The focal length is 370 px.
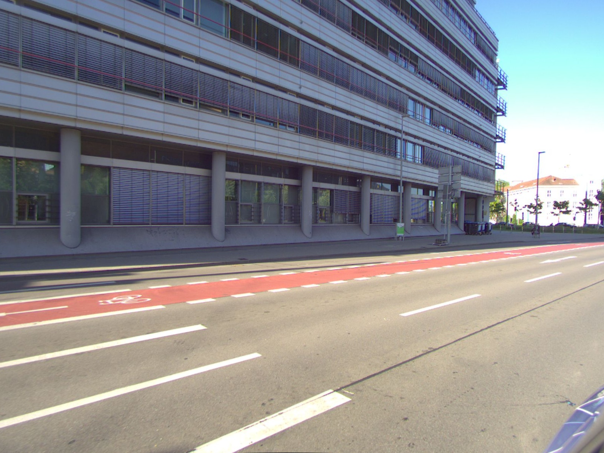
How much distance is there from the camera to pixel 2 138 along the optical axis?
38.6 ft

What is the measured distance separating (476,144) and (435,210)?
9.53 m

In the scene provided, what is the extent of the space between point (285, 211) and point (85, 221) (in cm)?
1032

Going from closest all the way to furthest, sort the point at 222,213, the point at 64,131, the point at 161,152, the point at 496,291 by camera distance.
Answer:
the point at 496,291, the point at 64,131, the point at 161,152, the point at 222,213

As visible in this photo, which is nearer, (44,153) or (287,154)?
(44,153)

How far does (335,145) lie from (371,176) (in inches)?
242

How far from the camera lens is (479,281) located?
9.91m

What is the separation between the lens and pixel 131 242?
45.9 ft

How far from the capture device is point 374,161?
24848mm

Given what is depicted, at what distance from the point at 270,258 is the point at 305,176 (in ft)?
24.2

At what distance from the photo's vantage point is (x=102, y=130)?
13.2m

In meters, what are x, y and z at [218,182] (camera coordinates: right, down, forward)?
(-3.72, -1.88, 16.59)

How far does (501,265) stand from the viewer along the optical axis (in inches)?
538

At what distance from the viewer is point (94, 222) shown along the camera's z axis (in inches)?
540

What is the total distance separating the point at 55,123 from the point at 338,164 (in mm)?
14508

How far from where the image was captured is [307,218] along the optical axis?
69.0 feet

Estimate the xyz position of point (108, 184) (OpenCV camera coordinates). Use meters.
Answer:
(-7.46, -1.55, 14.16)

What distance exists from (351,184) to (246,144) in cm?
980

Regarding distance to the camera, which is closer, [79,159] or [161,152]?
[79,159]

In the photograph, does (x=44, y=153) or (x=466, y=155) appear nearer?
(x=44, y=153)

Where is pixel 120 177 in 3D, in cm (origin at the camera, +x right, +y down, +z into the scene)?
(-699, -181, 1415)

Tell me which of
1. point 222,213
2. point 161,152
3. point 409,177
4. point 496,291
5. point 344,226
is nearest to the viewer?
point 496,291

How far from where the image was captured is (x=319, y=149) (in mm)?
20767
